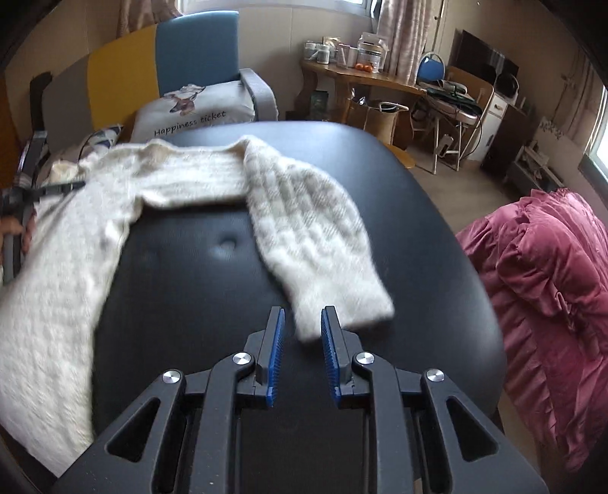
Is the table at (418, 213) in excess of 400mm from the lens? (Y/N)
N
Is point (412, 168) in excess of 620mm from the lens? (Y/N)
Y
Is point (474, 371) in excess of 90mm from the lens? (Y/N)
Y
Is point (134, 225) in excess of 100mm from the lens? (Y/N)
Y
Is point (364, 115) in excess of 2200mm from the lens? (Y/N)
N
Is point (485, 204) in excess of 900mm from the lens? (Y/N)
Y
